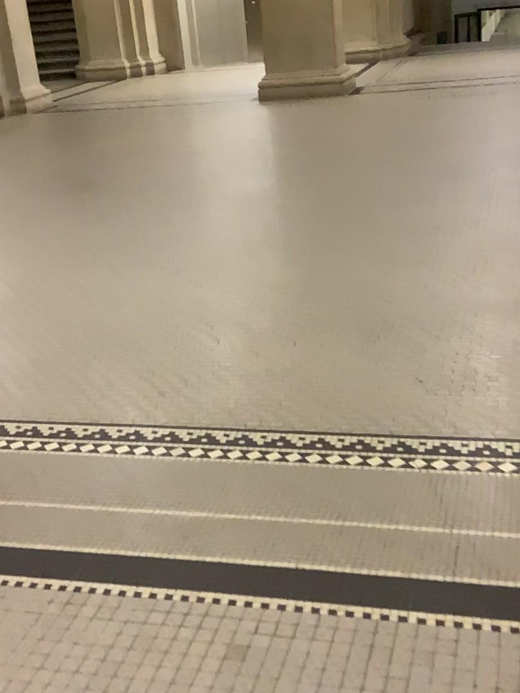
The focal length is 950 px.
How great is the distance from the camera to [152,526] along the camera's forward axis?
8.54ft

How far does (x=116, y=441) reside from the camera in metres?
3.10

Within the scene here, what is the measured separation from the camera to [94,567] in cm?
245

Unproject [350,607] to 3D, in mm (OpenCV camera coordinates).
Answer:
(206, 594, 2174)

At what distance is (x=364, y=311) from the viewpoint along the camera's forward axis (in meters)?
3.99

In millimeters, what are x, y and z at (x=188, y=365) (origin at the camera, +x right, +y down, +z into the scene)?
(-271, 71, 3628)

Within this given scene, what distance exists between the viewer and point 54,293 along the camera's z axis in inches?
180

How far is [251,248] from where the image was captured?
499 centimetres

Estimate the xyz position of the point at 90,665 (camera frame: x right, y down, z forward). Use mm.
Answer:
(-370, 694, 2084)

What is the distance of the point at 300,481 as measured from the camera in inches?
108

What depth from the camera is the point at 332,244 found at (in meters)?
4.94

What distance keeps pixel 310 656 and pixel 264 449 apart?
970 millimetres

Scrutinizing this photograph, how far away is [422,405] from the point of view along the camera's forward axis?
10.2 feet
